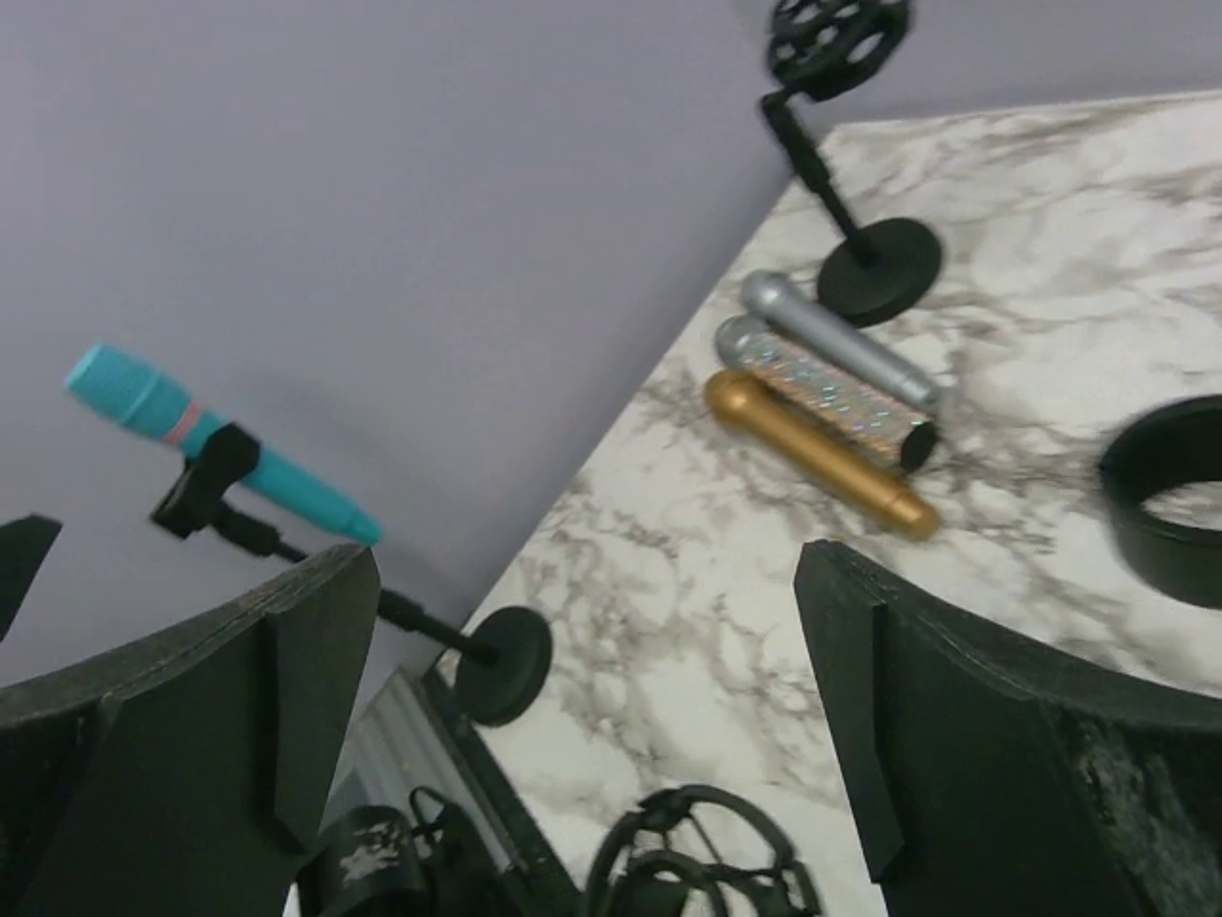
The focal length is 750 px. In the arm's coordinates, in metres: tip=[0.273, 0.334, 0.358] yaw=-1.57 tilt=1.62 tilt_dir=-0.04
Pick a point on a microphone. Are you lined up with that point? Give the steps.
Microphone: at (111, 381)
Where the gripper would land if it went straight down: (1046, 905)
Error right in the image ≈ -0.348 m
Error up in the image ≈ 0.266 m
Image right, in the arm's axes = (cos(yaw), sin(yaw)) = (cos(-1.57), sin(-1.57)) = (0.001, -1.000)
Image up, in the arm's axes = (-sin(yaw), cos(yaw)) = (1.000, 0.001)
Move = error right × image right + error up × image up = -0.348 × (0.001, -1.000) + 0.266 × (1.000, 0.001) = (0.266, 0.348) m
Target = tip + move = (0.273, 0.334) + (0.266, 0.348) = (0.539, 0.682) m
Distance to move = √(0.266² + 0.348²) = 0.438 m
Lined up (within 0.02 m)? 0.438 ≥ 0.02, so no
